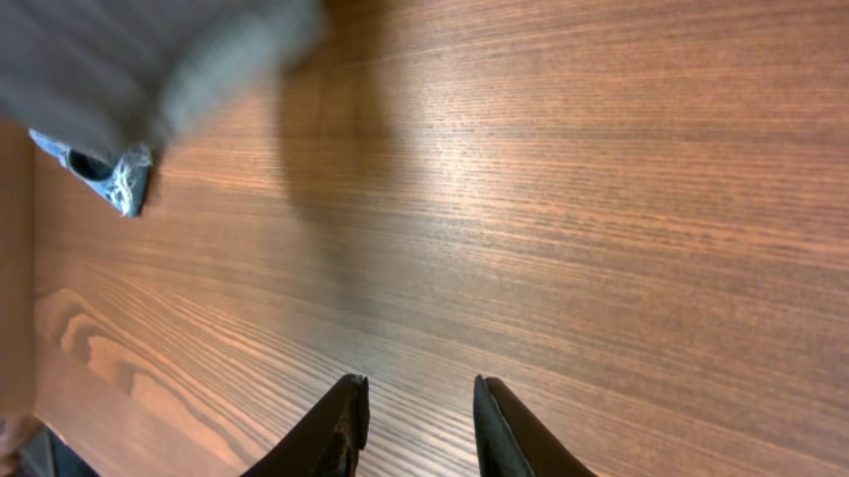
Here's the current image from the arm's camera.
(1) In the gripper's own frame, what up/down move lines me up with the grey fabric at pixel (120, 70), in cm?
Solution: 5.8 cm up
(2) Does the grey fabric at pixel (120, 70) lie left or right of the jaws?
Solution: Left
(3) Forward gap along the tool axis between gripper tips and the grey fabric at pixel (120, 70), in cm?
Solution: 15.8 cm
